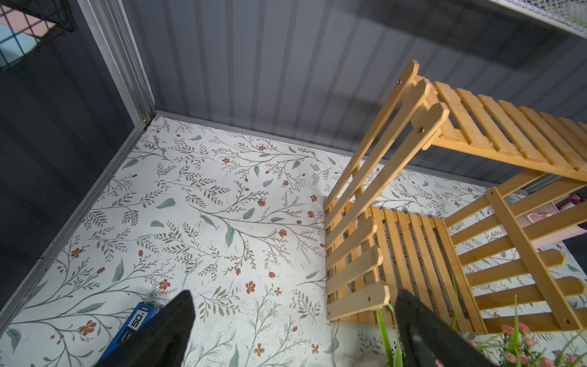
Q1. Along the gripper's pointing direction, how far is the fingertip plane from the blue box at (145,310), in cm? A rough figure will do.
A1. Roughly 10 cm ahead of the tips.

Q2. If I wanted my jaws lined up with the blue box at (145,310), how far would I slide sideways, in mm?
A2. 189 mm left, more or less.

